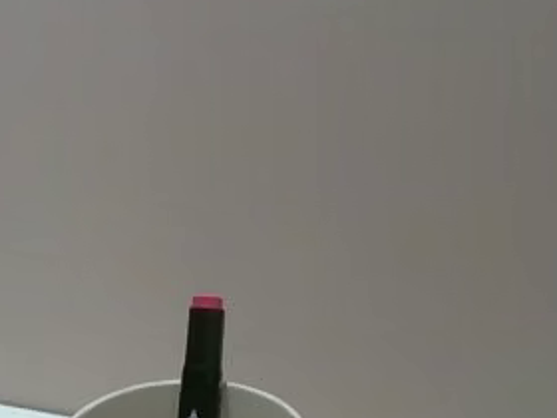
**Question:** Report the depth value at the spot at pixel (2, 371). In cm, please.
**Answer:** 50.1 centimetres

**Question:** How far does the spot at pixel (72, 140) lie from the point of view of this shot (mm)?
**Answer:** 440 millimetres

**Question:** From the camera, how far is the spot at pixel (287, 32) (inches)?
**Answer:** 15.2 inches

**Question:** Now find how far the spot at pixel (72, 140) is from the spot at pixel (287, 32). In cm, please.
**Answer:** 13.7 centimetres

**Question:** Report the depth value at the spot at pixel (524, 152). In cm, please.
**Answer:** 36.8 centimetres

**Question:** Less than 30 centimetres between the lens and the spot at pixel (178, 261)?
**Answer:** No

